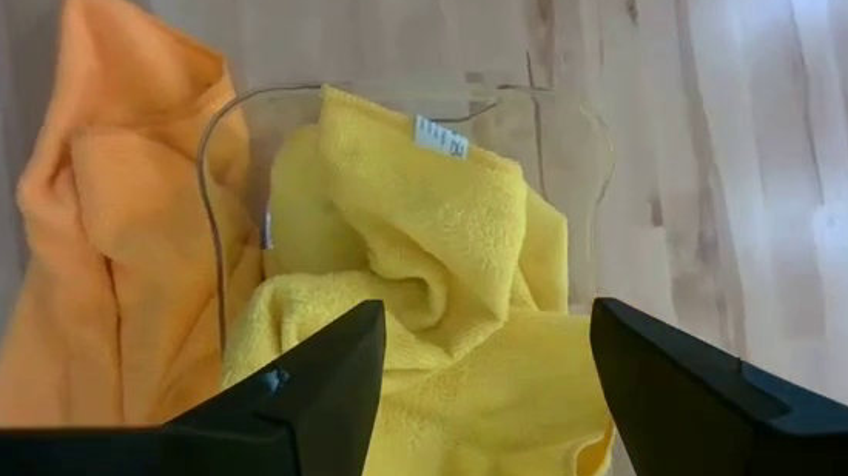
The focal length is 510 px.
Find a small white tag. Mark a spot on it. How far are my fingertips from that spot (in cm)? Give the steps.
Where the fingertips would meet: at (503, 327), depth ≈ 10.9 cm
Small white tag: at (437, 137), depth ≈ 20.7 cm
Forward = object depth - fingertip depth = 20.7 - 10.9 = 9.8 cm
Right of the fingertips ≈ -1.8 cm
Down from the fingertips ≈ -6.1 cm
Total distance = √(forward² + right² + down²) = √(9.8² + (-1.8)² + (-6.1)²) = 11.7 cm
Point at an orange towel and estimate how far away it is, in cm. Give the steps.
Position in the image: (108, 361)
Edges: (19, 204), (209, 237)
Size in pixels = √((209 - 19)² + (237 - 204)²) = 193 px
Real size ≈ 8.8 cm
Depth = focal length × real size / size in pixels = 510 × 8.8 / 193 = 23.3 cm
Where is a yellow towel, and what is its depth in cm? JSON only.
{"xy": [417, 228], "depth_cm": 20.2}
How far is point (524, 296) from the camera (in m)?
0.227
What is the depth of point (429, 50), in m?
0.313
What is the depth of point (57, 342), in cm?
24.3
